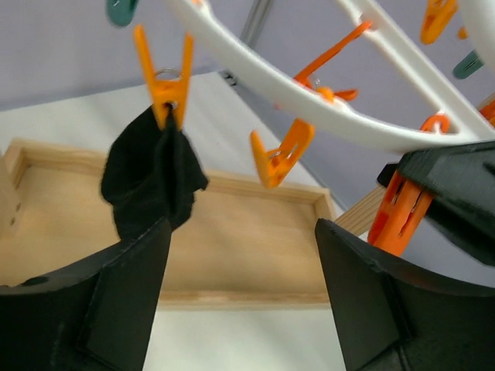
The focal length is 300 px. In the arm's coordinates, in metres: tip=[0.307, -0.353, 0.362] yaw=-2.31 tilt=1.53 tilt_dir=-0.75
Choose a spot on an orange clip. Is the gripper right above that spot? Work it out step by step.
Orange clip: at (406, 202)
Going straight down, the gripper lands at: (149, 349)
Offset right in the image ≈ 0.067 m
Offset up in the image ≈ 0.007 m
Image right, in the arm's axes = (cos(yaw), sin(yaw)) = (cos(-2.31), sin(-2.31)) = (-0.674, -0.739)
Image up, in the arm's axes = (-sin(yaw), cos(yaw)) = (0.739, -0.674)
Move = offset right × image right + offset up × image up = 0.067 × (-0.674, -0.739) + 0.007 × (0.739, -0.674) = (-0.040, -0.054) m
Target = tip + move = (0.307, -0.353) + (-0.040, -0.054) = (0.267, -0.407) m
Length of the move = √((-0.040)² + (-0.054)²) = 0.067 m
Lined up (within 0.02 m)? 0.067 ≥ 0.02, so no
